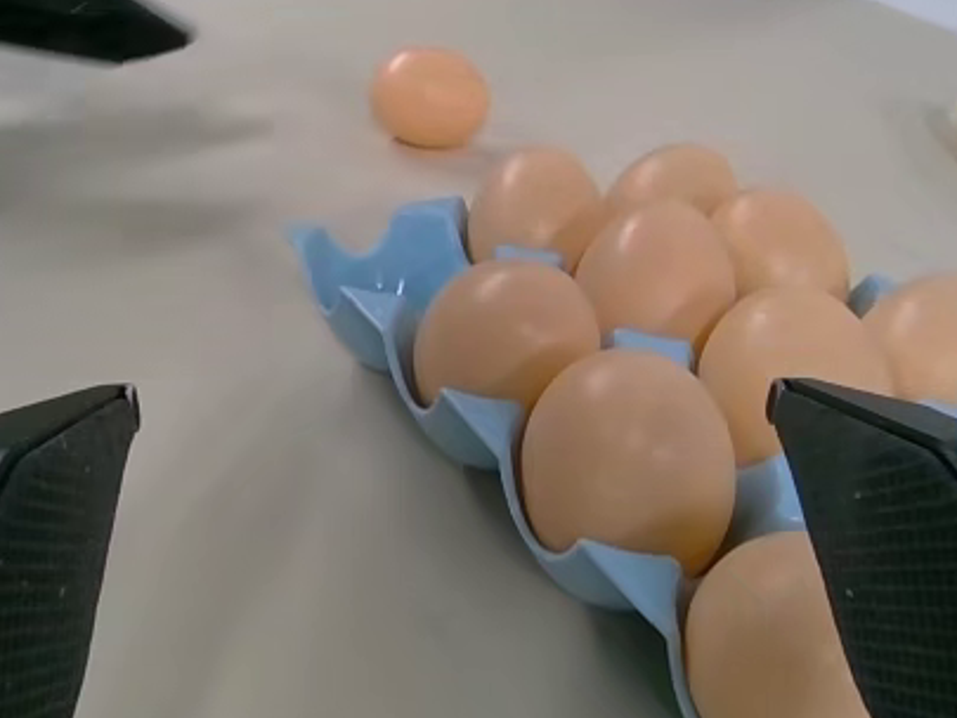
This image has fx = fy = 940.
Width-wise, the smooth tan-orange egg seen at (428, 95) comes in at five centimetres.
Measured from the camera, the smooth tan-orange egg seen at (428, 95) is thirty-eight centimetres away.
